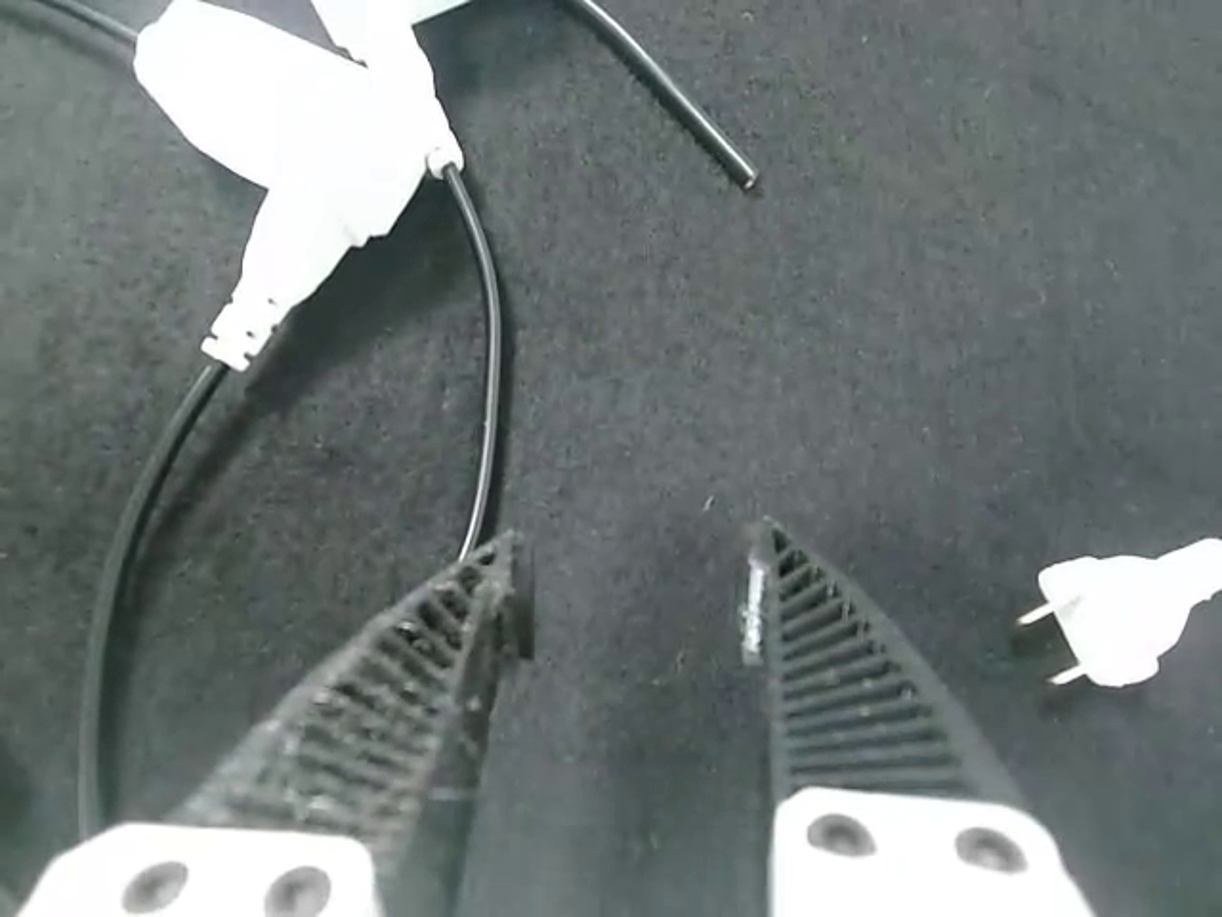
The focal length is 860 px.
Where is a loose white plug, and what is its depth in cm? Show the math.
Position in the image: (1121, 610)
Edges: (1115, 556), (1133, 683)
Apparent size = sqrt((1133 - 1115)^2 + (683 - 556)^2) = 128 px
Physical size: about 2.3 cm
Distance = focal length * physical size / apparent size = 860 * 2.3 / 128 = 15.5 cm
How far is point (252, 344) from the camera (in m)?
0.156
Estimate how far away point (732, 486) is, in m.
0.169
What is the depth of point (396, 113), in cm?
16.6
